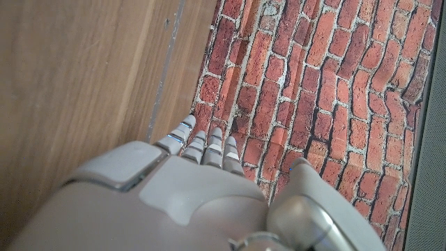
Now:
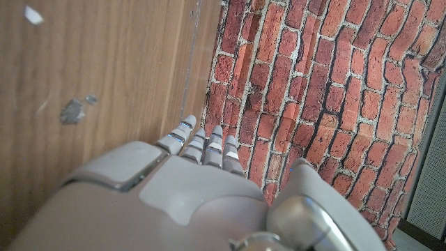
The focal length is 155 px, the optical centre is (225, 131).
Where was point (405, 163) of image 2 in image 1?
[398, 196]
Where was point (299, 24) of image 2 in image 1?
[285, 52]
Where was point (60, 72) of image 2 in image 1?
out of view
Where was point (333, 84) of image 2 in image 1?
[320, 110]
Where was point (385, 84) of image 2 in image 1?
[371, 113]
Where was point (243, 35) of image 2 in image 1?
[231, 59]
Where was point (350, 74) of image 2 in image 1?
[337, 102]
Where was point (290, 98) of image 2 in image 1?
[278, 123]
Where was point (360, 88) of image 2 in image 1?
[347, 117]
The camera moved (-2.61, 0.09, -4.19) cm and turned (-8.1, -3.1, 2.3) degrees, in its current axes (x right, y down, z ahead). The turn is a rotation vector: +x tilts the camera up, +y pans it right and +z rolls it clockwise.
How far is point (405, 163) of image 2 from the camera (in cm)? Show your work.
Same point in image 1: (398, 196)
Lens distortion: small
Without the rotation = (398, 196) rotated by (8.1, 3.1, -2.3) degrees = (411, 168)
Parallax in x = 411 − 405 = 6 px, too small to triangulate
Estimated depth ≈ 57.0 cm
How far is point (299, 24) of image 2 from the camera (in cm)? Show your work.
Same point in image 1: (285, 52)
Lens distortion: small, but non-square pixels can throw off triangulation
Estimated depth ≈ 54.0 cm
